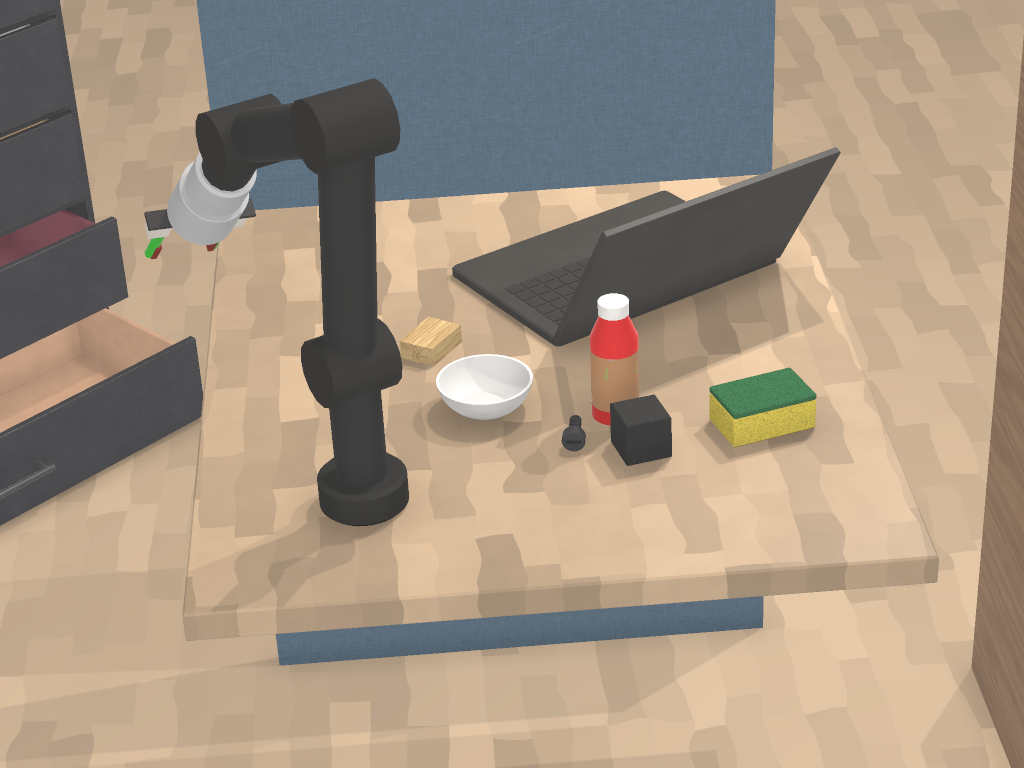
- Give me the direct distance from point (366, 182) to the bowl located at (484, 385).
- 0.42m.
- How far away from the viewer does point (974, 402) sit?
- 3.62m.
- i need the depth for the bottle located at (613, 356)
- 2.11m.
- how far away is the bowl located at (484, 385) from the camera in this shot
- 2.22m.
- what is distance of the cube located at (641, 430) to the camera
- 2.08m.
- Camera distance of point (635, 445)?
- 2.08m.
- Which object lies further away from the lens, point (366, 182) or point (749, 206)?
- Point (749, 206).
